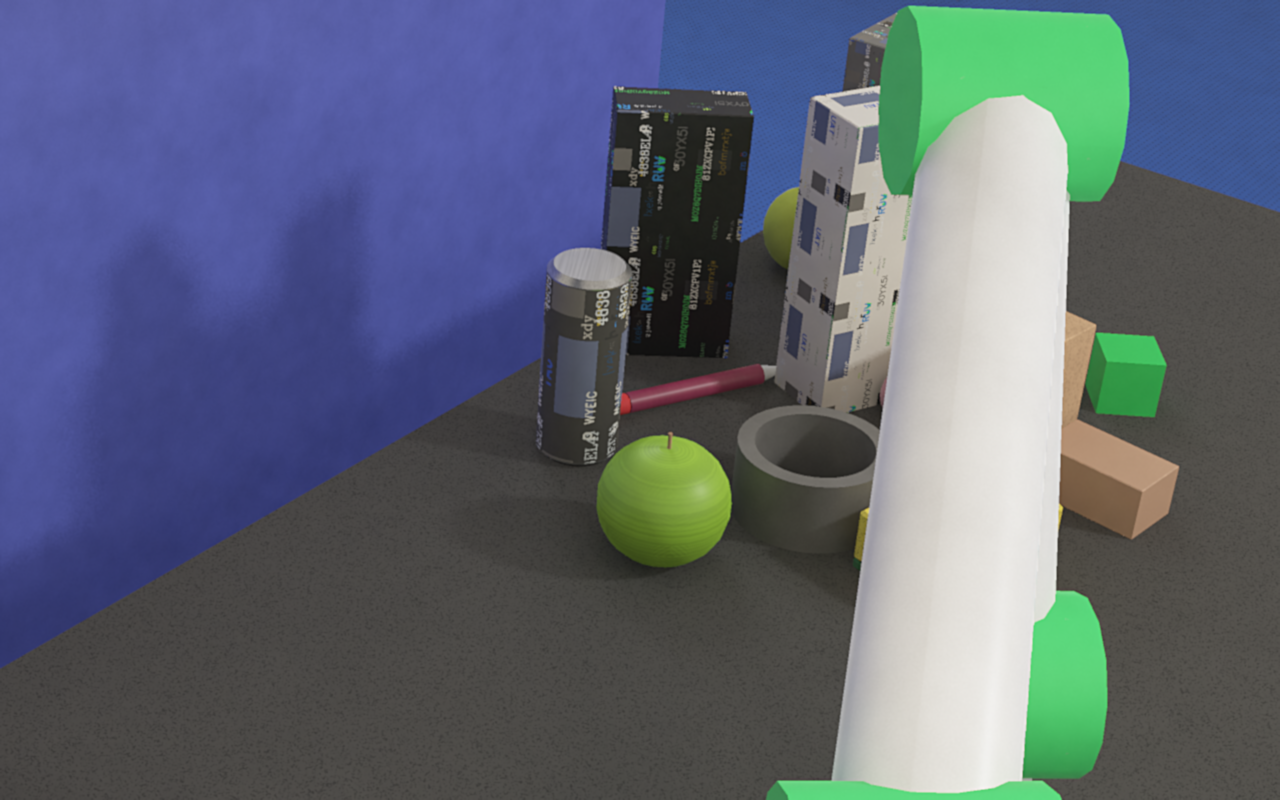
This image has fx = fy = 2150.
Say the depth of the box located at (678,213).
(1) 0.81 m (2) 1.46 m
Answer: (2) 1.46 m
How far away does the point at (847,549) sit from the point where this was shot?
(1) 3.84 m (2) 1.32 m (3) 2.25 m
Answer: (2) 1.32 m
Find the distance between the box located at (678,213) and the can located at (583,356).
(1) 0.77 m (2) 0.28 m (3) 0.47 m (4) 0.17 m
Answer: (4) 0.17 m
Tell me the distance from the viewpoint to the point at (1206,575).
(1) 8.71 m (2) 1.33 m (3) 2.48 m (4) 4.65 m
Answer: (2) 1.33 m
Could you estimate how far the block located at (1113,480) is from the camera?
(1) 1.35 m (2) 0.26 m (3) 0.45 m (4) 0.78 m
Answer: (1) 1.35 m
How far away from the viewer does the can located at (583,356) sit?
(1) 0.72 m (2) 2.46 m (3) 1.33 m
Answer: (3) 1.33 m
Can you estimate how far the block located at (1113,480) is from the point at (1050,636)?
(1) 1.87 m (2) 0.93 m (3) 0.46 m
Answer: (3) 0.46 m
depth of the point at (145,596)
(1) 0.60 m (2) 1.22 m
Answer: (2) 1.22 m
